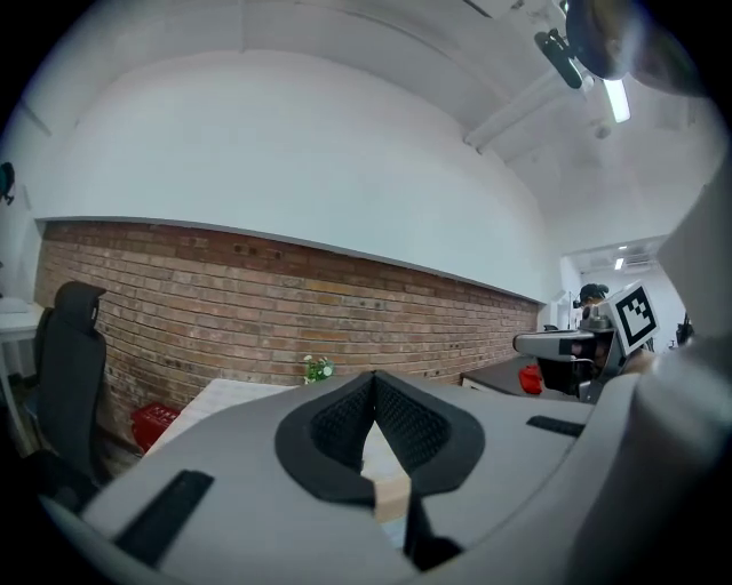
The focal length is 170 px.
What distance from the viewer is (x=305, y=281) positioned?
80.4 centimetres

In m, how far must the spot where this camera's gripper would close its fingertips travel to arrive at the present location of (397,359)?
0.933

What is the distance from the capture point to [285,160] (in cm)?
65.0

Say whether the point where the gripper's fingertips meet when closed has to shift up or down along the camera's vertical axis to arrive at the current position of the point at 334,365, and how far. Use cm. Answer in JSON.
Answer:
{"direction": "down", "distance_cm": 32.6}

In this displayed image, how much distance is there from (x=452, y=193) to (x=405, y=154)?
416mm

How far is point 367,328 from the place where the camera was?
0.904m

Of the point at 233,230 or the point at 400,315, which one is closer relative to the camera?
the point at 233,230

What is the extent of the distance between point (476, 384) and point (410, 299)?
2.544 ft

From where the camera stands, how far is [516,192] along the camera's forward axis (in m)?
1.556

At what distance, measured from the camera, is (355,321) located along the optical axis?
88.1 cm

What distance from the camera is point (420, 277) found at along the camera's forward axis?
1.053 meters

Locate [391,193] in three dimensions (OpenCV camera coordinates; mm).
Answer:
(131, -516, 850)

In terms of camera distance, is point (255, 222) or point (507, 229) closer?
point (255, 222)

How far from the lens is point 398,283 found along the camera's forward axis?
0.991 meters

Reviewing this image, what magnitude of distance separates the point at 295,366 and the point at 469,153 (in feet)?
7.017

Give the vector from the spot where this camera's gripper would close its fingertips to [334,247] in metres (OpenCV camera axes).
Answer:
(-0.152, -0.243, 0.634)

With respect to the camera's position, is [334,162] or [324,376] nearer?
[324,376]

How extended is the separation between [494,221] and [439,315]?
993 millimetres

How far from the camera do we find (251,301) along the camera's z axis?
70.6 centimetres

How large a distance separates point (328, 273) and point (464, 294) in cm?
100.1

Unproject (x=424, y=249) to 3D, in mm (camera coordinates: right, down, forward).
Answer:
(314, -221, 903)

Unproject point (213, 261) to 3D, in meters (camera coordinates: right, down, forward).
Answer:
(-0.717, -0.136, 0.645)

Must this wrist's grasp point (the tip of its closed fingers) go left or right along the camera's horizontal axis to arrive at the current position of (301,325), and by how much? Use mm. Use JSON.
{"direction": "left", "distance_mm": 320}

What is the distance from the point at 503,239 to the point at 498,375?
1142 mm

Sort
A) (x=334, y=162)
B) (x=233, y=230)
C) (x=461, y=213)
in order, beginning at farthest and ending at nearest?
1. (x=461, y=213)
2. (x=334, y=162)
3. (x=233, y=230)

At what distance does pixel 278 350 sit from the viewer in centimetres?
73.4

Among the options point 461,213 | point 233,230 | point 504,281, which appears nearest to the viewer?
point 233,230
